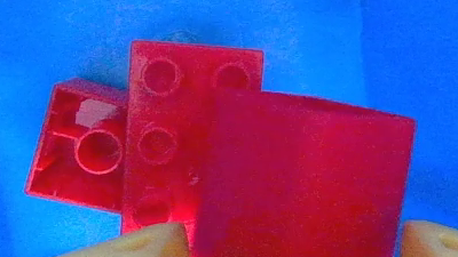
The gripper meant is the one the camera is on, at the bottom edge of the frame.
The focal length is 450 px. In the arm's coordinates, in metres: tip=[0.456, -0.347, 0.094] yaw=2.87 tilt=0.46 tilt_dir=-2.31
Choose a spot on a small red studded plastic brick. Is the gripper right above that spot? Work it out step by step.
Small red studded plastic brick: at (301, 191)
Going straight down, the gripper lands at: (292, 247)
Error right in the picture ≈ -0.001 m
Error up in the picture ≈ 0.016 m
Picture right, in the arm's axes = (cos(yaw), sin(yaw)) = (cos(2.87), sin(2.87)) = (-0.963, 0.268)
Picture up, in the arm's axes = (-sin(yaw), cos(yaw)) = (-0.268, -0.963)
Move = error right * picture right + error up * picture up = -0.001 * (-0.963, 0.268) + 0.016 * (-0.268, -0.963) = (-0.003, -0.016) m
New position = tip + move = (0.456, -0.347) + (-0.003, -0.016) = (0.453, -0.363) m
Distance to move = sqrt((-0.003)^2 + (-0.016)^2) = 0.016 m
Lined up (within 0.02 m)? 0.016 < 0.02, so yes
